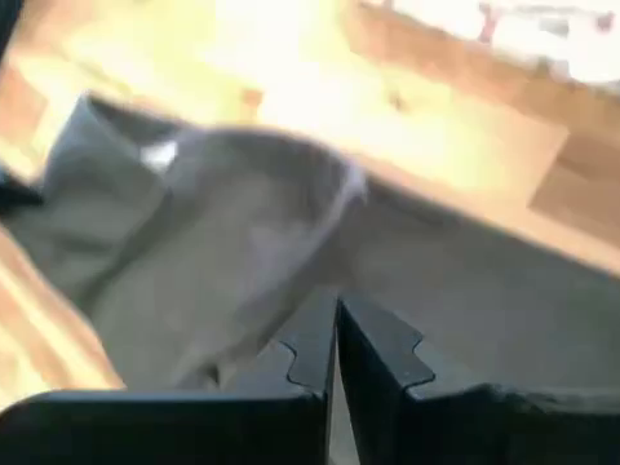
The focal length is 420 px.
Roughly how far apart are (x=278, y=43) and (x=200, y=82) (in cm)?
7.0

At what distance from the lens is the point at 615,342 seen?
0.194 meters

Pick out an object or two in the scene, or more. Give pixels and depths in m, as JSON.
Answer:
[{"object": "towel", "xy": [208, 221], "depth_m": 0.297}]

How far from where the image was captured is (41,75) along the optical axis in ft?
1.362

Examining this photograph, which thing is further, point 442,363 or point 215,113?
point 215,113

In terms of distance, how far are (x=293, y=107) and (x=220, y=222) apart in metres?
0.094

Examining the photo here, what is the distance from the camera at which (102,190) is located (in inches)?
11.80

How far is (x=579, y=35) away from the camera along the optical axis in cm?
18.2

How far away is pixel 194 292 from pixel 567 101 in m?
0.253

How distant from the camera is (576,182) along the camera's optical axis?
20.8 centimetres

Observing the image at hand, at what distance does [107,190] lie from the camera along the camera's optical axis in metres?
0.299

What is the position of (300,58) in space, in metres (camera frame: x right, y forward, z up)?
(-0.007, 0.284, 0.118)

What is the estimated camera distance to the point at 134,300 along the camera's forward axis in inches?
12.33

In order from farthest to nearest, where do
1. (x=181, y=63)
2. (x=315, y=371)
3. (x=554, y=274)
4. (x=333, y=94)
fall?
(x=181, y=63)
(x=333, y=94)
(x=554, y=274)
(x=315, y=371)

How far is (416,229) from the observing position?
0.238 m

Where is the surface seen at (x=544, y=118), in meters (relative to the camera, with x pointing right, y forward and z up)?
(0.120, 0.217, 0.059)

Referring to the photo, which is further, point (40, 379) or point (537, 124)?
point (40, 379)

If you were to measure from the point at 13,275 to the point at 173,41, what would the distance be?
0.273m
